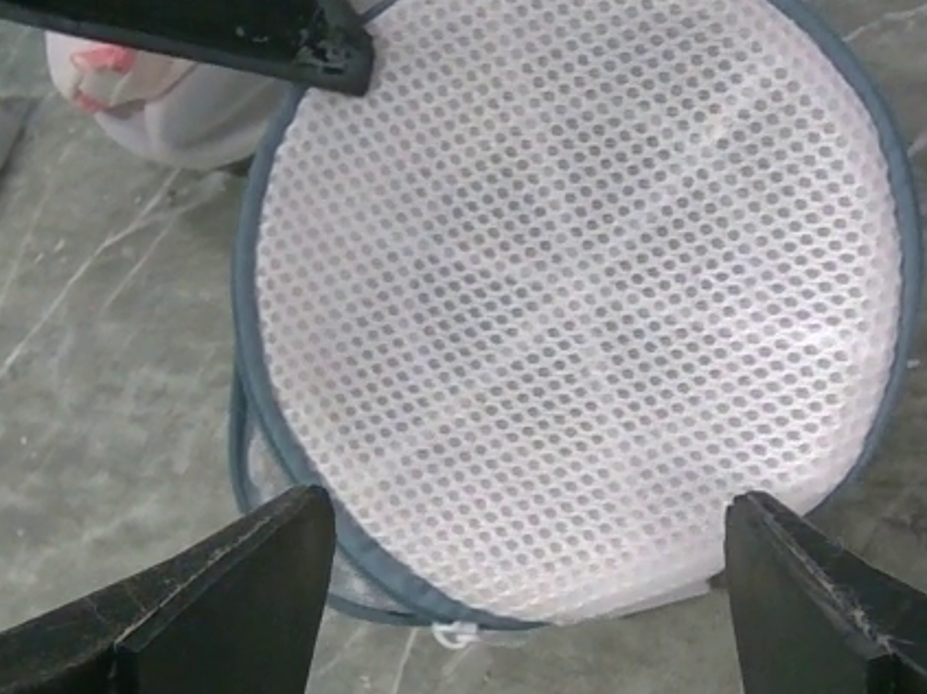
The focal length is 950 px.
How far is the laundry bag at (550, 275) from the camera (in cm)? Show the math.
True size ≈ 15.9 cm
Endpoints: (235, 270), (919, 281)
Size in the image = √((919 - 235)² + (281 - 270)²) = 684 px
Distance from the camera = focal length · true size / size in the image = 950 · 15.9 / 684 = 22.1 cm
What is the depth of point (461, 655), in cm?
32.4
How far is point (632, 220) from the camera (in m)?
0.224
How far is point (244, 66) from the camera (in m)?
0.220
